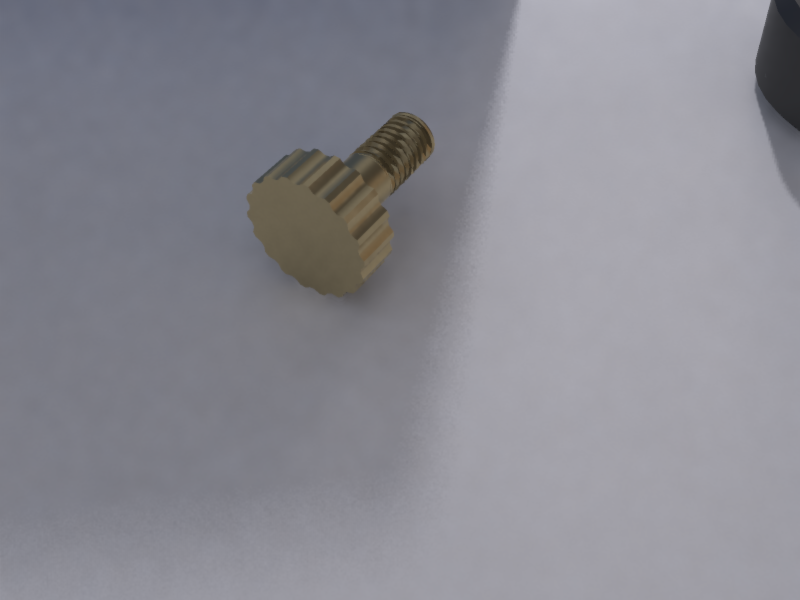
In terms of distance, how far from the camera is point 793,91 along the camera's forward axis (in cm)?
32.5

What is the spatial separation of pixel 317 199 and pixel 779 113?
159mm

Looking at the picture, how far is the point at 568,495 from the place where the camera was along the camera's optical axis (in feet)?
0.802

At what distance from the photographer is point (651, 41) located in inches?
14.58

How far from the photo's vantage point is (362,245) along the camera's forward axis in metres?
0.268

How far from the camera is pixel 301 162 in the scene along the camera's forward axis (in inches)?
10.60

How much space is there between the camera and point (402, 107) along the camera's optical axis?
34.7 centimetres

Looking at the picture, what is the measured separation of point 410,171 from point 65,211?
0.104 meters

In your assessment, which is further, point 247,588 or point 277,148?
point 277,148

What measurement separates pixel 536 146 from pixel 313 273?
3.54 inches

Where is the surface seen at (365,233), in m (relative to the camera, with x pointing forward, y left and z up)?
(0.267, 0.009, 0.017)

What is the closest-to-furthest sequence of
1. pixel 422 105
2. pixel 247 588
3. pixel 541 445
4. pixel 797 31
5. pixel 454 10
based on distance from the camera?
pixel 247 588, pixel 541 445, pixel 797 31, pixel 422 105, pixel 454 10

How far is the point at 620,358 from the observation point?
0.272 meters

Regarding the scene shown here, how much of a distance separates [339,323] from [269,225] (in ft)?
0.104

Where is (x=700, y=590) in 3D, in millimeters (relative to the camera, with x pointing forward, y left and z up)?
(227, -64, -62)

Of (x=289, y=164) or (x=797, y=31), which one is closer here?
(x=289, y=164)

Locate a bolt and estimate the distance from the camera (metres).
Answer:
(336,206), 0.263 metres

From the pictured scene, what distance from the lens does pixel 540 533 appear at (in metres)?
0.238
